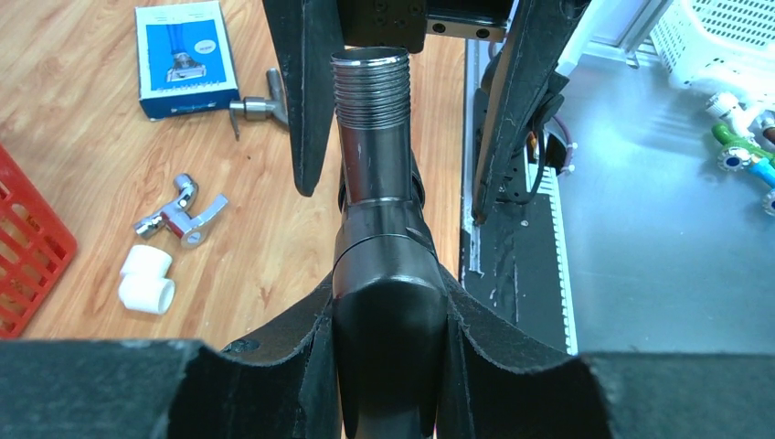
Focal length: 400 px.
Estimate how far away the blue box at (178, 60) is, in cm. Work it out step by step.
True size ≈ 11.6 cm
Edge pixels: (138, 64), (232, 56)
Size in the image = sqrt((232 - 138)^2 + (64 - 56)^2) = 94 px
Distance from the camera = focal length * true size / size in the image = 400 * 11.6 / 94 = 49.4 cm
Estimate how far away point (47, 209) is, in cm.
34.1
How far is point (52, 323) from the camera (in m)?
0.37
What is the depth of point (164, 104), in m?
0.48
